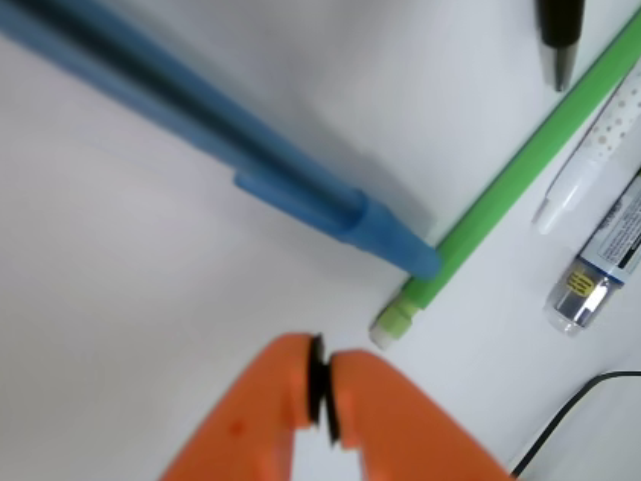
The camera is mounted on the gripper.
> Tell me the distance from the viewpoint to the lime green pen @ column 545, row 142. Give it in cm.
Looking through the camera, the lime green pen @ column 545, row 142 is about 13.4 cm away.
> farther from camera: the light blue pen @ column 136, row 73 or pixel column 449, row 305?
Checking the light blue pen @ column 136, row 73 against pixel column 449, row 305, the farther from the camera turns out to be pixel column 449, row 305.
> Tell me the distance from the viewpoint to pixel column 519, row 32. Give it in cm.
The z-distance from the camera to pixel column 519, row 32 is 10.7 cm.
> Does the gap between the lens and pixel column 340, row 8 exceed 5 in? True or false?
False.
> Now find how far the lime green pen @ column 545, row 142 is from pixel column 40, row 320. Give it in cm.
The distance separating pixel column 40, row 320 and the lime green pen @ column 545, row 142 is roughly 12.1 cm.
